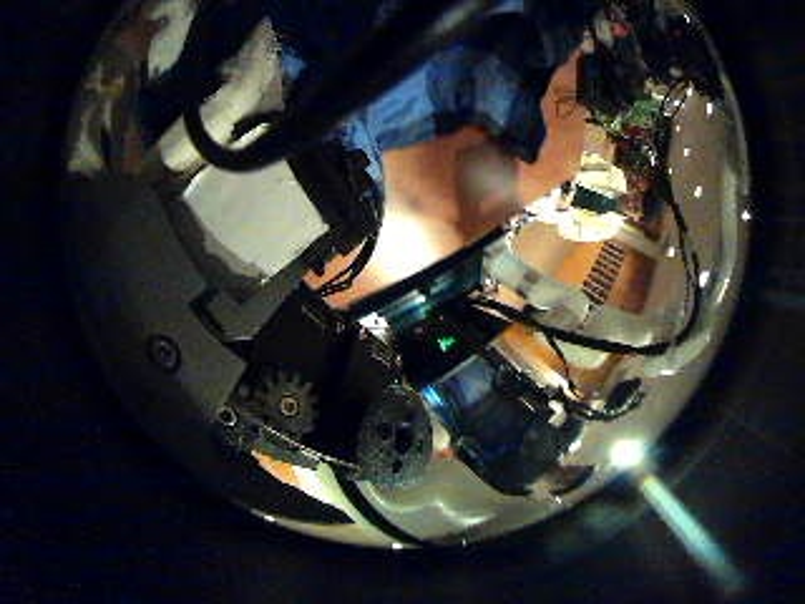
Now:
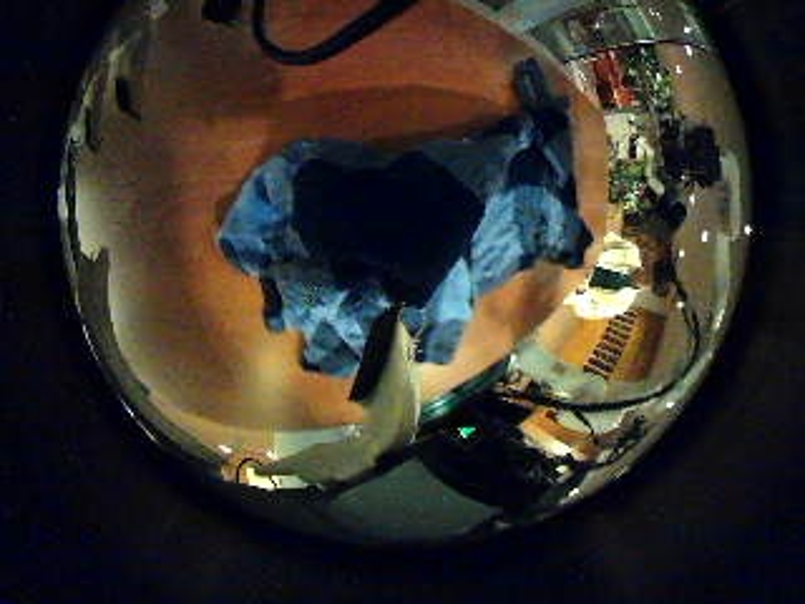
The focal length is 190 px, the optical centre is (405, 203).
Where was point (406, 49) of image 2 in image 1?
out of view
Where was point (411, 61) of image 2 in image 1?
out of view
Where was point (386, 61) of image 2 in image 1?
out of view
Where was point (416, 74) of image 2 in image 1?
out of view
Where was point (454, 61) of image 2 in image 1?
out of view
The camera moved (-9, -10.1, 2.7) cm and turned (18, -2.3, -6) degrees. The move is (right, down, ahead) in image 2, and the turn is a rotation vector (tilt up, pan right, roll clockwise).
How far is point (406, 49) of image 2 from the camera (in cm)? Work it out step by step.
Same point in image 1: out of view, so can't triangulate
Depth ≈ 15.4 cm
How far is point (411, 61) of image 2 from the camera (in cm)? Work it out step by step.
Same point in image 1: out of view, so can't triangulate
Depth ≈ 15.8 cm
